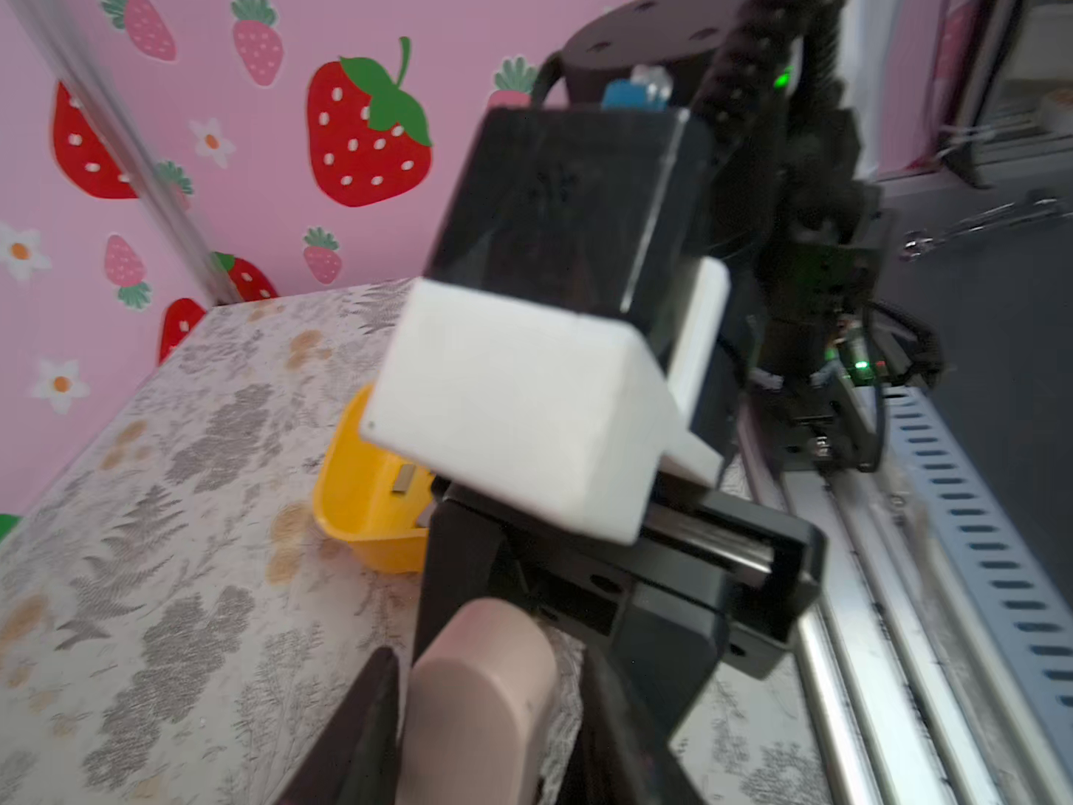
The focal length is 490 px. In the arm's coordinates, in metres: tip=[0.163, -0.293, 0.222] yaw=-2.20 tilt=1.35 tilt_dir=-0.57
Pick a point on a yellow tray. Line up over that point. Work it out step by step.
Yellow tray: pixel (368, 516)
Going straight down, the gripper lands at: (488, 675)
Error right in the picture: about -0.158 m
Error up in the picture: about 0.210 m
Picture right, in the arm's axes = (cos(yaw), sin(yaw)) = (cos(-2.20), sin(-2.20)) = (-0.589, -0.808)
Picture up, in the arm's axes = (-sin(yaw), cos(yaw)) = (0.808, -0.589)
Move = error right * picture right + error up * picture up = -0.158 * (-0.589, -0.808) + 0.210 * (0.808, -0.589) = (0.263, 0.004) m
Goal = tip + move = (0.163, -0.293) + (0.263, 0.004) = (0.426, -0.289) m
Length of the move = sqrt(0.263^2 + 0.004^2) = 0.263 m
Lined up before the move (within 0.02 m)? 0.263 >= 0.02, so no
